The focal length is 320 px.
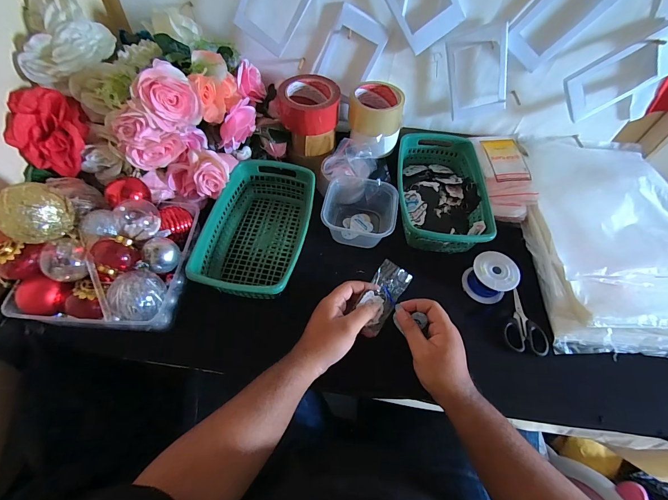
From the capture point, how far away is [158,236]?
17.77 inches

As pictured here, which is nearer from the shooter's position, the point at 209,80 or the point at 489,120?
the point at 209,80

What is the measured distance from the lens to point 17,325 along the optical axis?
1.452 ft

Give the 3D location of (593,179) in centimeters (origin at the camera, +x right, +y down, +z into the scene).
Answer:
(43.1, -11.6, 52.7)

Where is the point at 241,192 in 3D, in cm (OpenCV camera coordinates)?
(-16.6, -10.2, 57.2)

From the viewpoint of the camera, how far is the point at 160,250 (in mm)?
423

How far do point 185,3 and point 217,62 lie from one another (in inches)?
6.51

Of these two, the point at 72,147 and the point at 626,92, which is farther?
the point at 626,92

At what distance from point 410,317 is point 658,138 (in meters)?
0.639

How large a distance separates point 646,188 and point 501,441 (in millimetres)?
466

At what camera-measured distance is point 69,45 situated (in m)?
0.430

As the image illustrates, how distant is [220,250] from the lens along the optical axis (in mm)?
523

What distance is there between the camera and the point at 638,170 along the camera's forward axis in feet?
1.755

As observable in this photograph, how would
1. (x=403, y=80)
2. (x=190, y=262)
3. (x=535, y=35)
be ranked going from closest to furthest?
(x=190, y=262) < (x=535, y=35) < (x=403, y=80)

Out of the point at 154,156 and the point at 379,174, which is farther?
the point at 379,174

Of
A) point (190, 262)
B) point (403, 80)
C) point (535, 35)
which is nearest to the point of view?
point (190, 262)

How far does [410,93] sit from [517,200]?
28.1 cm

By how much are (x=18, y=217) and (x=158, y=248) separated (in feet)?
0.481

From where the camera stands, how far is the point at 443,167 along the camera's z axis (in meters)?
0.640

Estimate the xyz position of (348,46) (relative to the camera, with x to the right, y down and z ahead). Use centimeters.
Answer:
(2.4, -35.0, 55.0)

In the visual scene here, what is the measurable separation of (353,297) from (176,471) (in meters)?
0.269

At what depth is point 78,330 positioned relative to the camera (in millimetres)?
495

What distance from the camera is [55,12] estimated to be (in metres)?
0.426
